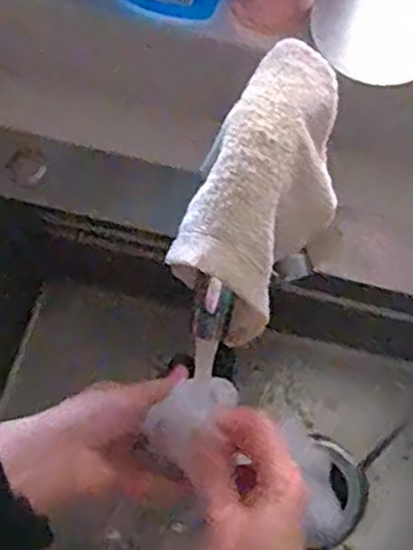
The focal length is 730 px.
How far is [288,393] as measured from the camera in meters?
0.851

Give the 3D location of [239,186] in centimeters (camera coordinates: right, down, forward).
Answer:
(1.7, -4.3, 35.5)

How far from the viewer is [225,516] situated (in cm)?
45.3

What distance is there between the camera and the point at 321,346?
84.4 cm

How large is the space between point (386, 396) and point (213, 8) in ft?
1.544

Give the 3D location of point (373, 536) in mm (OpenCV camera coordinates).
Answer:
(186, 288, 817)

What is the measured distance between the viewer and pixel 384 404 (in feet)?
2.731

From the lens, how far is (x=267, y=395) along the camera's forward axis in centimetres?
85.1

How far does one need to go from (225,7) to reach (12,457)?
1.281 feet

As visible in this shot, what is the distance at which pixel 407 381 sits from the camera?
2.702 feet

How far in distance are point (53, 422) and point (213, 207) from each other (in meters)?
0.198

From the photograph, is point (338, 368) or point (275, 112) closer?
point (275, 112)

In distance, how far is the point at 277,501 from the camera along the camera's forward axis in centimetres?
45.1

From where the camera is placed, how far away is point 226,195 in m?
0.357

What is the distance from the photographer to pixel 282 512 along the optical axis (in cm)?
45.0

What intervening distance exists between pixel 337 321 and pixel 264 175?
1.668 feet

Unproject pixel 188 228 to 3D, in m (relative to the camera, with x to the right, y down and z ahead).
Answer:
(-0.008, -0.024, 0.372)

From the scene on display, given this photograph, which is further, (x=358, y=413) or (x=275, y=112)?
(x=358, y=413)

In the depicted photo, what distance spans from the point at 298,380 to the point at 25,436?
1.439ft

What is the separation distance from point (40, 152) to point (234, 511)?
0.432 metres
